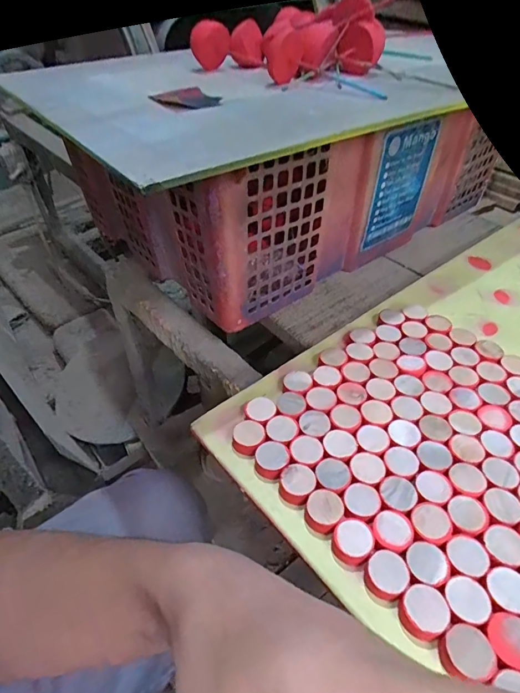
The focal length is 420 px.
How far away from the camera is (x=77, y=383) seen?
3.537ft

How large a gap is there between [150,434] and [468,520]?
519 millimetres

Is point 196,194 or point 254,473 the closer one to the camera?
point 254,473

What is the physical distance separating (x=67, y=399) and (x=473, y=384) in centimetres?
99.9

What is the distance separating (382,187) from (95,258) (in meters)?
1.11

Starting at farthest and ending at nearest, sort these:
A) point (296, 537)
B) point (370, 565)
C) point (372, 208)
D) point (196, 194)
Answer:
point (372, 208), point (196, 194), point (296, 537), point (370, 565)

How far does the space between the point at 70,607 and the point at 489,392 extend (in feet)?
0.97

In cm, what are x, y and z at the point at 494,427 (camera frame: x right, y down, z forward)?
(16.1, 5.6, 28.7)

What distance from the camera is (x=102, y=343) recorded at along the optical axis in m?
1.09

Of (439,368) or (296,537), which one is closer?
(296,537)

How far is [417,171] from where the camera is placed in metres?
0.42

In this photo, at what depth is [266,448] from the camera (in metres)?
0.28

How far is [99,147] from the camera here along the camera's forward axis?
35.0 cm

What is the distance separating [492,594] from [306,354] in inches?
7.91

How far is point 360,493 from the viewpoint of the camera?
252 mm

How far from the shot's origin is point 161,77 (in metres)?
0.47

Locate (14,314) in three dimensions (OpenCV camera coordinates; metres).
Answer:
(-0.806, -0.105, 1.378)

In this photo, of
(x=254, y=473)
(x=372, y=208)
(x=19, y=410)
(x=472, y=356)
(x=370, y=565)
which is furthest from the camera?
(x=19, y=410)

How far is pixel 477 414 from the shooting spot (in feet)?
0.97

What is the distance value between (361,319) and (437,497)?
18.0 centimetres

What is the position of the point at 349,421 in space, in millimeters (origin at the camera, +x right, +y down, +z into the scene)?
(62, 52, 289)

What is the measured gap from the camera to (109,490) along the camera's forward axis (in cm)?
39.7

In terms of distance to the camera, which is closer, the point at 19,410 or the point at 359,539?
the point at 359,539
